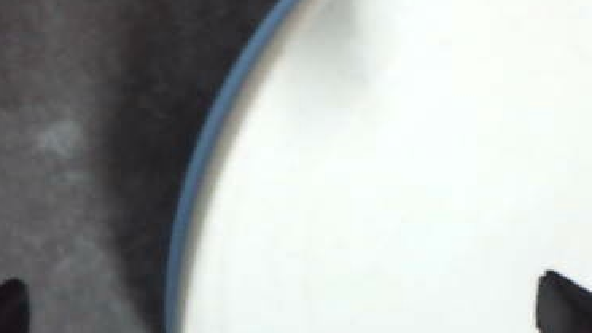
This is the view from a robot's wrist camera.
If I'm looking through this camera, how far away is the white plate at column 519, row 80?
0.205 m.
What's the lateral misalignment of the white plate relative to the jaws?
0.065 m right.
